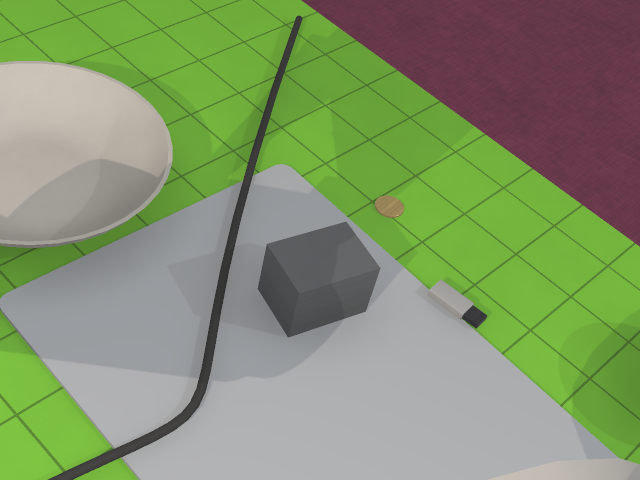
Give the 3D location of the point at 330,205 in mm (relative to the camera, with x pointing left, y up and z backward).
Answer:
(-8, 25, -701)

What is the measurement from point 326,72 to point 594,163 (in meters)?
1.152

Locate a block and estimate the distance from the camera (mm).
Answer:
(317, 278), 590 mm

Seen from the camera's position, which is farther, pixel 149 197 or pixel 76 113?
pixel 76 113

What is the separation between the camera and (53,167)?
0.675 metres

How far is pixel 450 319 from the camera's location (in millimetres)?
646

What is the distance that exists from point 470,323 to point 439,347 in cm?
3.1

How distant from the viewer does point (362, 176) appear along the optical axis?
733 mm

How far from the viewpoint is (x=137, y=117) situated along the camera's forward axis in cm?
69.2

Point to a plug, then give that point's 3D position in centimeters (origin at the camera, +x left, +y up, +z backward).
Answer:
[457,304], at (-9.2, -4.3, -64.6)

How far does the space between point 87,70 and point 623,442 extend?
0.449 meters

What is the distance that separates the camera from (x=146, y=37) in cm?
80.4

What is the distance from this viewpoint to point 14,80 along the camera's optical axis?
2.282 feet

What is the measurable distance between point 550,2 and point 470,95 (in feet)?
1.534

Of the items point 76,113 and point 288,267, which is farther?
point 76,113

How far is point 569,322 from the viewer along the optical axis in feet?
2.188

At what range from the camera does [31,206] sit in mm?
646

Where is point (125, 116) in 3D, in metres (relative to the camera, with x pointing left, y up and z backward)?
(0.141, 0.089, -0.696)

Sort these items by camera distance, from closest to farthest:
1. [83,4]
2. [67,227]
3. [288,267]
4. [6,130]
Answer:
[288,267] < [67,227] < [6,130] < [83,4]
